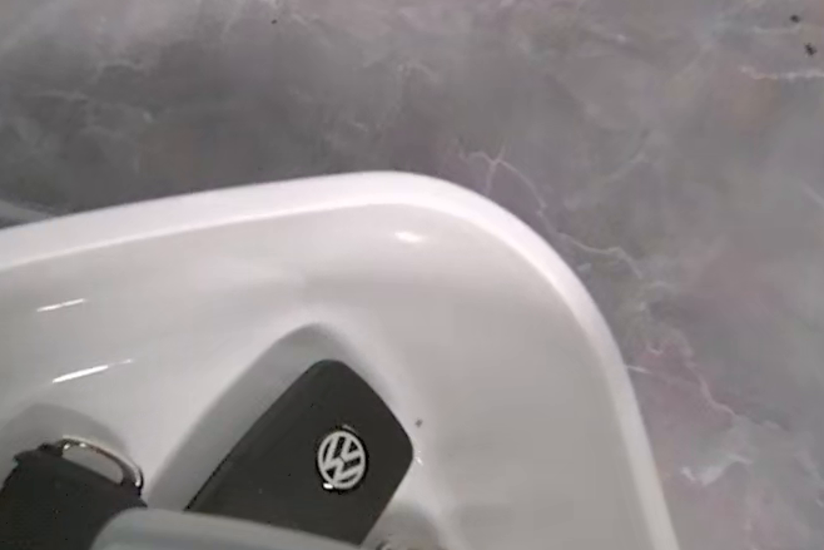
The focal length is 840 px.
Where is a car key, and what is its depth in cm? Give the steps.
Location: (312, 472)
Edges: (254, 425), (371, 528)
Size in the image = sqrt((371 - 254)^2 + (528 - 425)^2) = 156 px
Real size ≈ 3.5 cm
Depth = focal length * real size / size in the image = 840 * 3.5 / 156 = 18.8 cm
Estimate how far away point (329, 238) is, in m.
0.149
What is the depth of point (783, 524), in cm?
26.3
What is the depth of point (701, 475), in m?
0.254
